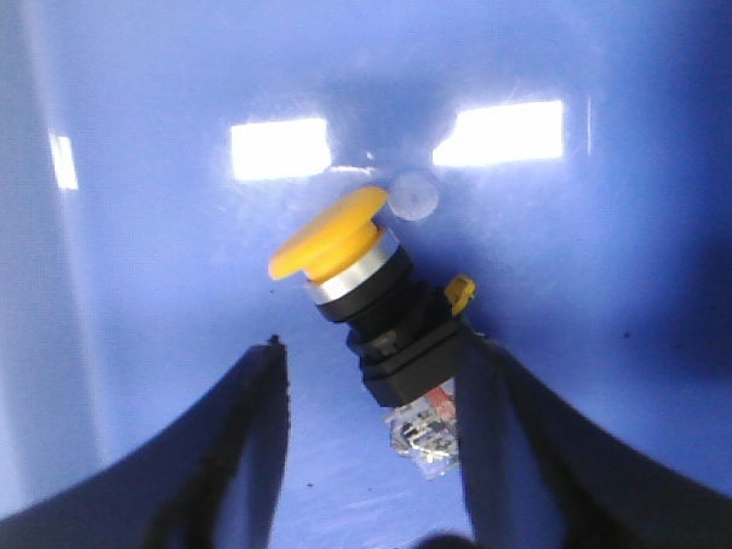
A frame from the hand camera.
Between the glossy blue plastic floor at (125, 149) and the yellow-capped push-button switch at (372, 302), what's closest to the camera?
The yellow-capped push-button switch.
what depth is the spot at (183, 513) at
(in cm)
6.9 cm.
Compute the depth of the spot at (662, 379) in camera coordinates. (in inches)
7.0 in.
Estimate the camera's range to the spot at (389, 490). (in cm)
20.0 cm.
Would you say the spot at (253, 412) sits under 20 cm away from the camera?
Yep.
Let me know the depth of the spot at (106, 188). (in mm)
180 mm.
